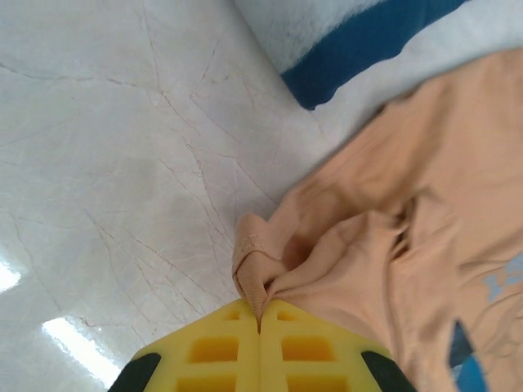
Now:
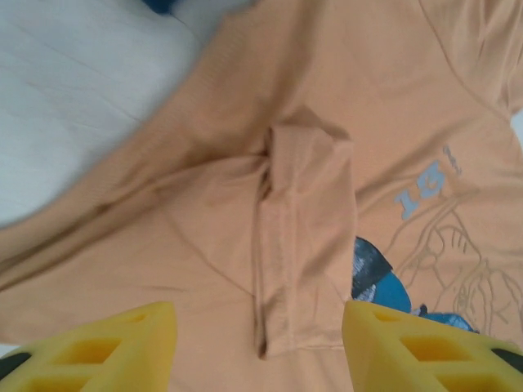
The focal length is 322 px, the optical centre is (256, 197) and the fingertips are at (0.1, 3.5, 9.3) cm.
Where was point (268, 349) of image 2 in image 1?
out of view
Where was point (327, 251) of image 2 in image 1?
[435, 319]
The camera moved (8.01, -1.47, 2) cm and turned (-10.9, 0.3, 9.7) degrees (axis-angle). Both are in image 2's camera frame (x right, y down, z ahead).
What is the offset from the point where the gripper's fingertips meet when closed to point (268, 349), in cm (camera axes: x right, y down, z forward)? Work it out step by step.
Same point in image 1: out of view, so can't triangulate
Estimated depth ~ 20.2 cm
Right of the camera ~ 0.7 cm
Down from the camera ~ 9.7 cm
Offset = (right, down, depth) - fingertips = (0.7, 9.7, 20.2) - (0.1, 3.5, 9.3) = (0.6, 6.2, 10.9) cm
Between the fingers? no
